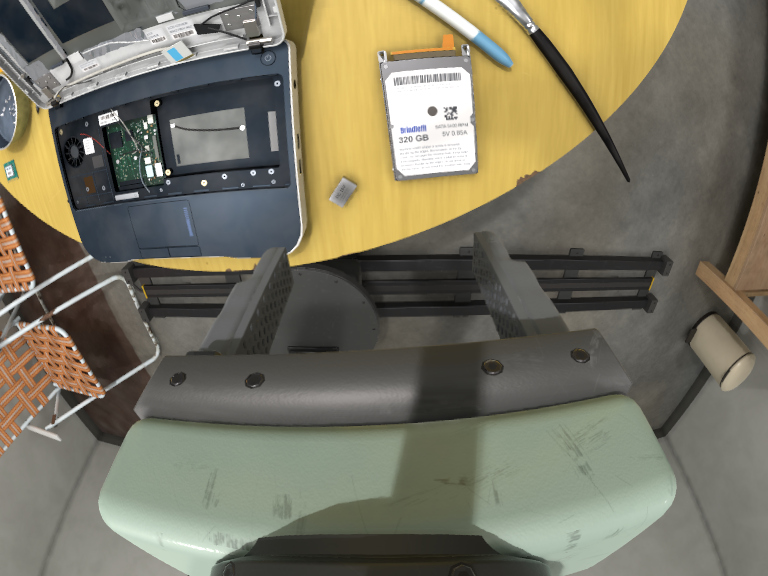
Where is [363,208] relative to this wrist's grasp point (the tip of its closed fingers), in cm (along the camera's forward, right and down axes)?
(15.0, -1.7, -5.7)

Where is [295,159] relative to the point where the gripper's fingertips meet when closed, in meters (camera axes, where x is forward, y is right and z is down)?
(0.103, -0.068, -0.088)

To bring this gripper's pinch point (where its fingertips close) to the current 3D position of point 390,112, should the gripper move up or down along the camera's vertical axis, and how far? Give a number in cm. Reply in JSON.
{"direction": "up", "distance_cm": 12.3}

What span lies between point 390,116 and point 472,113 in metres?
0.07

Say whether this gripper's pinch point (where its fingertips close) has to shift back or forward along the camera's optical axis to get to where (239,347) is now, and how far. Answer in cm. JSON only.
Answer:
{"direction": "back", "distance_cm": 6.0}

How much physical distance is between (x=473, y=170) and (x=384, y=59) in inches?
4.59

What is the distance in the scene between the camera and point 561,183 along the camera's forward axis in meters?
1.04

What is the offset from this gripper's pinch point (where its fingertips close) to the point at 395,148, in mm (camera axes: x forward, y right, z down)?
(111, 11, -98)

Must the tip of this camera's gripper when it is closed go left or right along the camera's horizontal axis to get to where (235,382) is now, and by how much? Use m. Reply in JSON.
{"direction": "left", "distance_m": 0.031}

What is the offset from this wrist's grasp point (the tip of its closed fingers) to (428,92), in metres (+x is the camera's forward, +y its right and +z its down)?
(0.085, 0.036, -0.137)

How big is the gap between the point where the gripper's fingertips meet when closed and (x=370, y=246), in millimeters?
173

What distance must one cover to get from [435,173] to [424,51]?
0.10m

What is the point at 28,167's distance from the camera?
262 millimetres

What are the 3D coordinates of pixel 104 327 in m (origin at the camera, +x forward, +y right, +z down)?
(1.386, -1.375, 0.194)

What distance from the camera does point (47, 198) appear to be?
11.31 inches

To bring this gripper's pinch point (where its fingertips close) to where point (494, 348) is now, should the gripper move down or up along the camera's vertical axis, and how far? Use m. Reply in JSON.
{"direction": "down", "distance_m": 0.027}

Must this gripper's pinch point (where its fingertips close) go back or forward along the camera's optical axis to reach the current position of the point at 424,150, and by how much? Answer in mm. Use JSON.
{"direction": "forward", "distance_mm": 111}

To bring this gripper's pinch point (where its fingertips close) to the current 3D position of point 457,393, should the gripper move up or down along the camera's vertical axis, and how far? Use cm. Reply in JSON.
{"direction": "down", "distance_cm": 3.4}

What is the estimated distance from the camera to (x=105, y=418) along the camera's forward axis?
6.108ft

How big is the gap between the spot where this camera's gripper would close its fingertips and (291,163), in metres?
0.15
